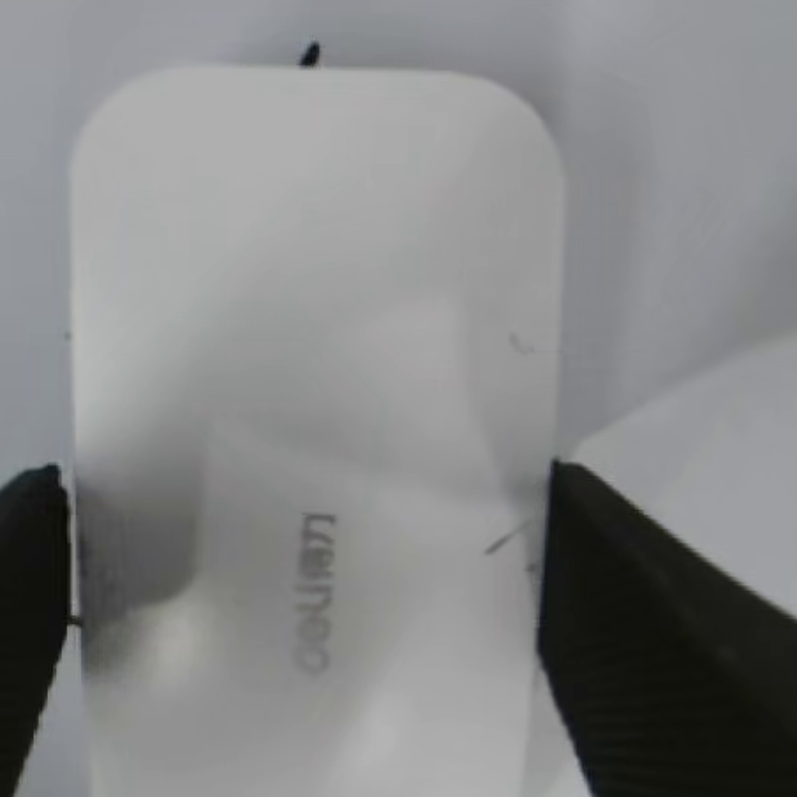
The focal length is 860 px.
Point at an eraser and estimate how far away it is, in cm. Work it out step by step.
Pixel: (311, 409)
Edge pixels: (74, 432), (552, 432)
Span in the image = 552 - 74 = 478 px
Actual span ~ 6.0 cm
Depth = focal length * actual span / span in the image = 860 * 6.0 / 478 = 10.8 cm
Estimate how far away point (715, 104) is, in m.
0.129
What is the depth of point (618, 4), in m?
0.126
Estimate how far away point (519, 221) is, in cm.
10.6
